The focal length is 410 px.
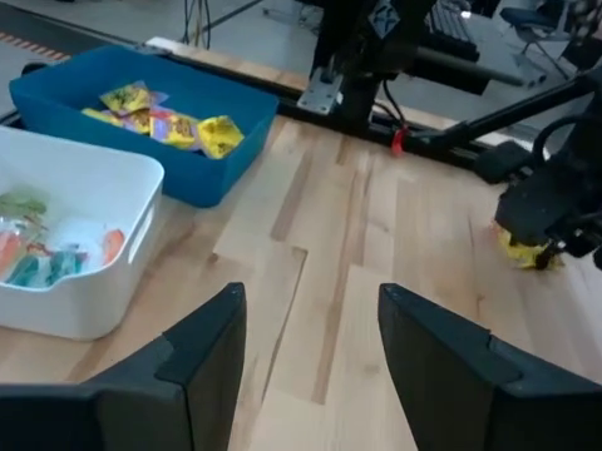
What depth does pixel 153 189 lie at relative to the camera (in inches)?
12.16

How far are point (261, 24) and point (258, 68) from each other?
348.8 cm

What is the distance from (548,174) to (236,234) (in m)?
0.298

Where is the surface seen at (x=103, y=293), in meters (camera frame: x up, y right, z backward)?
(-0.045, -0.130, -0.259)

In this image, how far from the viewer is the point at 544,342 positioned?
1.287ft

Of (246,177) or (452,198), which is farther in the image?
(452,198)

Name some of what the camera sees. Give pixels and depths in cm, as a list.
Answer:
- blue tray (149, 114): 51.3 cm
- white tray (62, 188): 35.0 cm

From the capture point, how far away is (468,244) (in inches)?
19.10

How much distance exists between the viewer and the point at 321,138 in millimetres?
607

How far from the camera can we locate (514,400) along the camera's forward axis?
56 mm

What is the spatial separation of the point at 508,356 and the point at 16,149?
1.280ft

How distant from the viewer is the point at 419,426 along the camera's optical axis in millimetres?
84

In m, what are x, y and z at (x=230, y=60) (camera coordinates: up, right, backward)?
(0.306, -0.133, -0.748)

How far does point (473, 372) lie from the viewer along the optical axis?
6.5cm

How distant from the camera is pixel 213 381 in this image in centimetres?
7.1

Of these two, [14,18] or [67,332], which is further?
[14,18]

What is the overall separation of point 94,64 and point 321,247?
387 mm

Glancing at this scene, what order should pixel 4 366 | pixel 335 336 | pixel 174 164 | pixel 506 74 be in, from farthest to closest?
1. pixel 506 74
2. pixel 174 164
3. pixel 335 336
4. pixel 4 366
